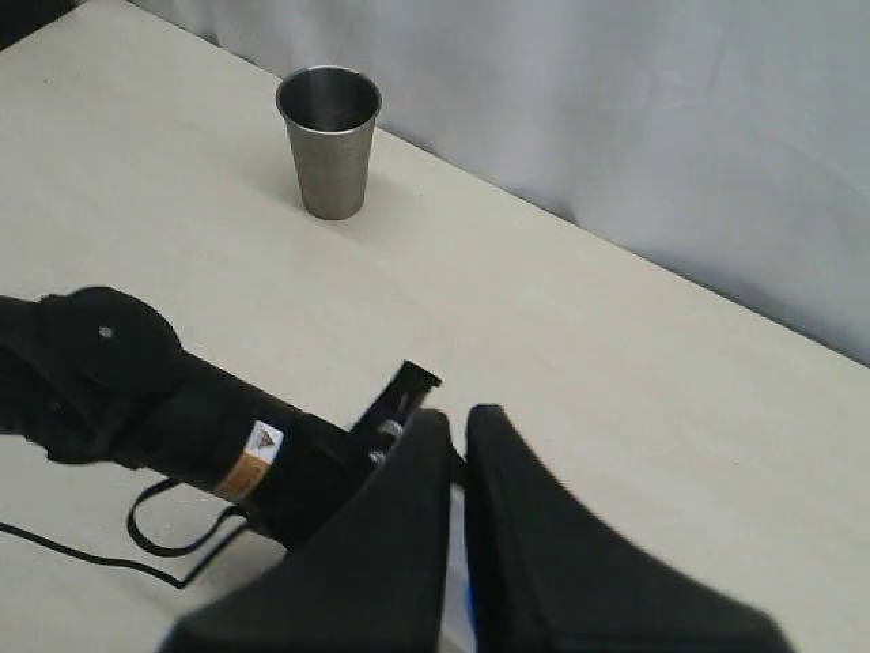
The breadth of the cup is about 77 mm.
The camera's distance to the cup comes out to 648 mm.
The maximum extent of the cup is roughly 141 mm.
